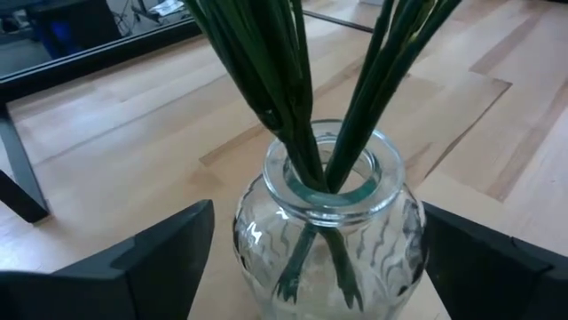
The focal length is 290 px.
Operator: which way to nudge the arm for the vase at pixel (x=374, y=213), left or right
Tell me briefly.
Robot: Confirmed: right.
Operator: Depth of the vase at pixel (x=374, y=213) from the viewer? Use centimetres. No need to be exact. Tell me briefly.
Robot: About 7 cm from the camera.
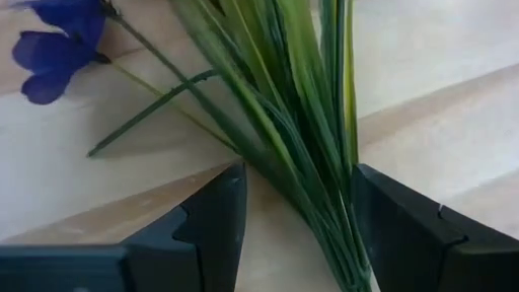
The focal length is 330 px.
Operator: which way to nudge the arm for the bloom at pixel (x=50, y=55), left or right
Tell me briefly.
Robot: Confirmed: left.
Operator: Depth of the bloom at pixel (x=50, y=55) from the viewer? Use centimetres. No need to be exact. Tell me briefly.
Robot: About 10 cm from the camera.
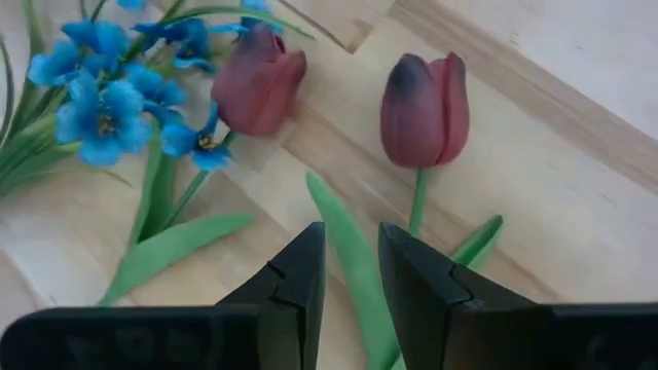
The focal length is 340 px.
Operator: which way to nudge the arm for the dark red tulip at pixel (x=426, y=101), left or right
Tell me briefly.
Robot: Confirmed: right.
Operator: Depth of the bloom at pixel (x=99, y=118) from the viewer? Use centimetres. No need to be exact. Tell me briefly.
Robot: About 13 cm from the camera.
